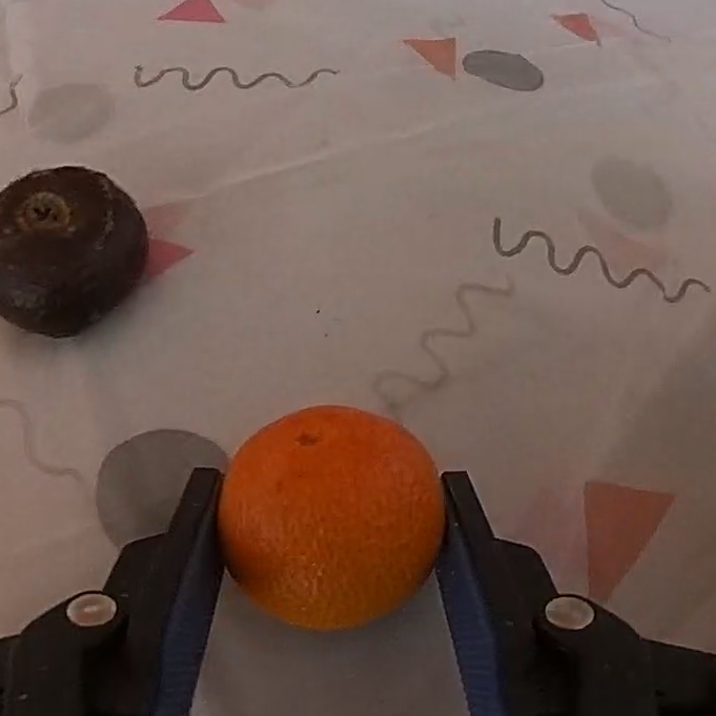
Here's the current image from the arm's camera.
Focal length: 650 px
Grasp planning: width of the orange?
3.7 cm
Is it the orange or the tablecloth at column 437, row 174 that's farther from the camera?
the tablecloth
